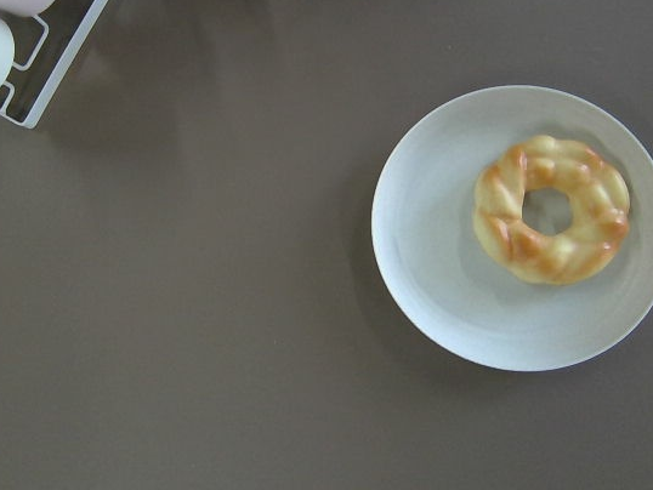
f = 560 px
- Give your best guess for how wide the donut is. Use cm. Number only.
= 10.1
